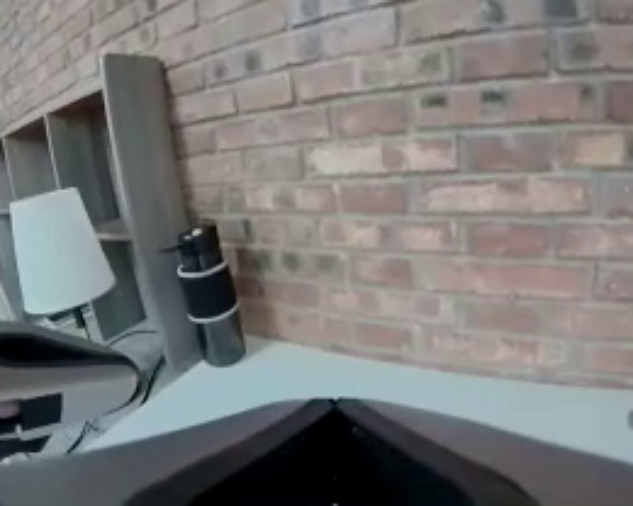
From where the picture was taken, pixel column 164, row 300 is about 68.4 centimetres away.
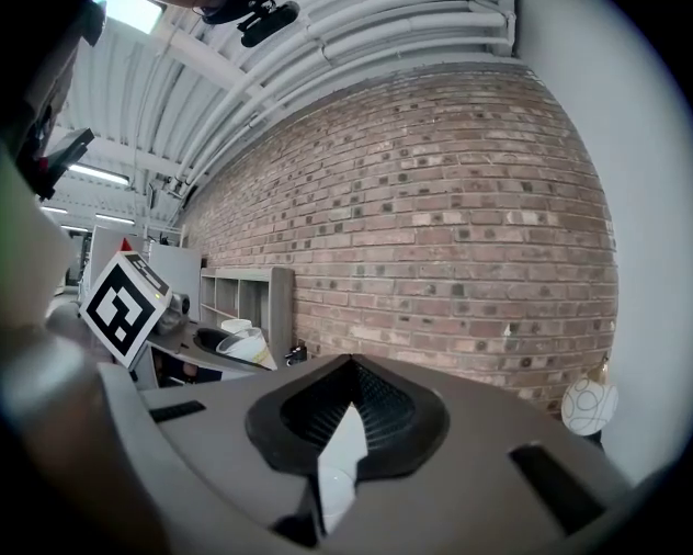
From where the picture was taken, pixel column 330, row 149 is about 71.5 centimetres away.
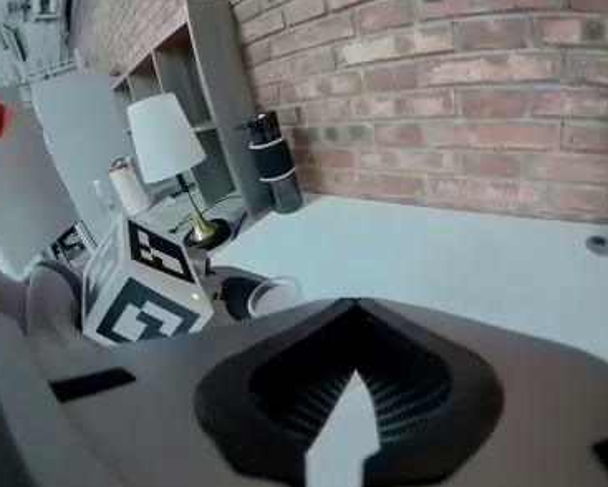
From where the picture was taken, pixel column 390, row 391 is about 9.2 centimetres away.
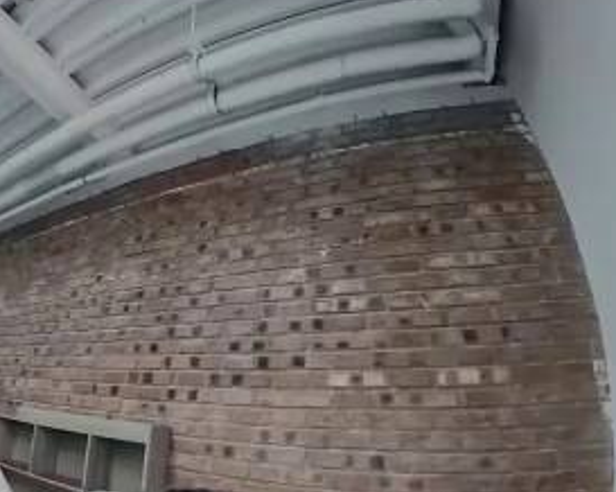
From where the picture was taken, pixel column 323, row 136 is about 150.5 centimetres away.
